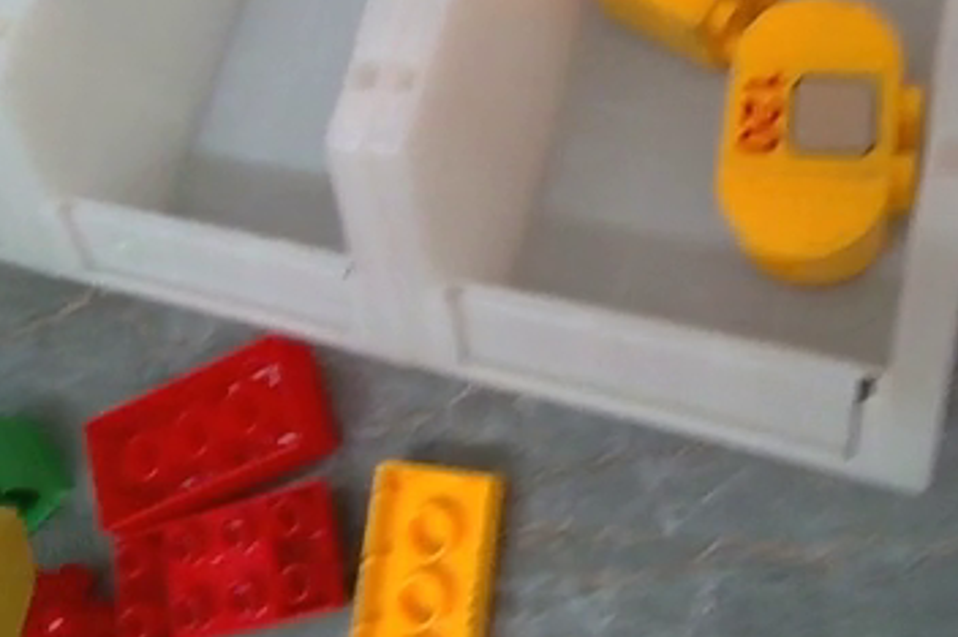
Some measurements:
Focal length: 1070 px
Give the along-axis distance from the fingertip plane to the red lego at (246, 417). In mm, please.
Estimated 158 millimeters.
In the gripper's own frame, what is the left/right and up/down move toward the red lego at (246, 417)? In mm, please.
It's 82 millimeters left and 114 millimeters down.
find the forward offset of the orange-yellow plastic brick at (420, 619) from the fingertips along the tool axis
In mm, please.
116 millimeters more.
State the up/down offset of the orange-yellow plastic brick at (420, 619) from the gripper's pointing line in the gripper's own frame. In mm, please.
Roughly 141 millimeters down.
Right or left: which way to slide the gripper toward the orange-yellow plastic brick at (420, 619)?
Pretty sure it's left.
